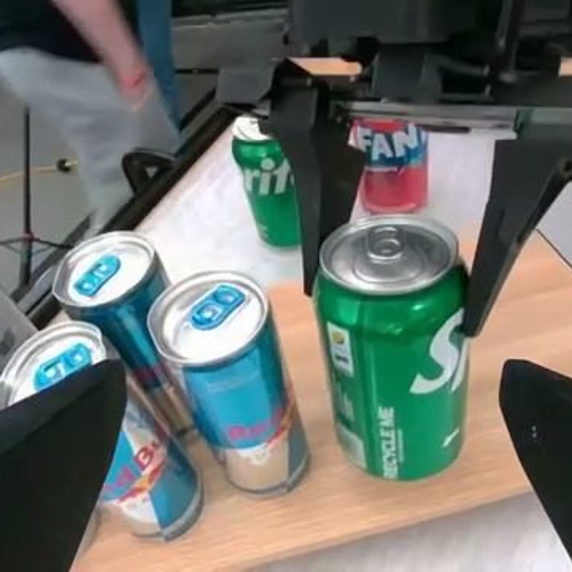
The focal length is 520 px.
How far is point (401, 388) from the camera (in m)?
0.210
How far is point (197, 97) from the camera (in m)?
2.832
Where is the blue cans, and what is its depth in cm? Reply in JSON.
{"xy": [223, 382], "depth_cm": 20.9}
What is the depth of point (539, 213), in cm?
18.0
